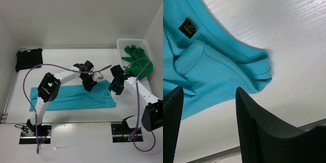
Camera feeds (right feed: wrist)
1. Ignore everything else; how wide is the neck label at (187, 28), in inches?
Looks like 0.6 inches.
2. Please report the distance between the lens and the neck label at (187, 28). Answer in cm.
The neck label at (187, 28) sits about 20.5 centimetres away.
